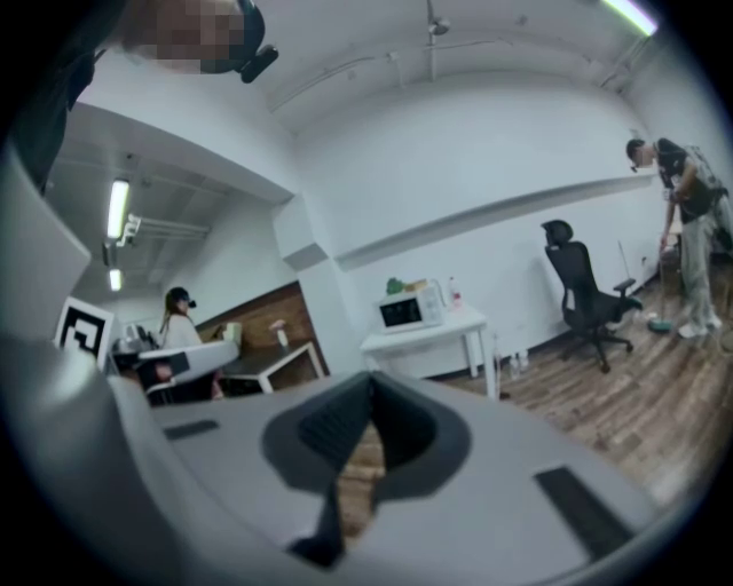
<question>Find the distance between point (361, 159) and the camera. Roughly is fine. Say it as you would aloud.</question>
<answer>one hundred forty-one centimetres</answer>
<question>depth from camera for point (299, 251)
Roughly is fine. Say it as you would aloud.</question>
<answer>one hundred forty-seven centimetres</answer>
<question>I want to know how far point (503, 353) is from the camera. Roughly is fine. Say it as you would aloud.</question>
<answer>one hundred thirty-five centimetres</answer>
<question>How far away from the viewer does point (407, 187) sit? Roughly is fine. Say it as you would aloud.</question>
<answer>one hundred thirty-three centimetres</answer>
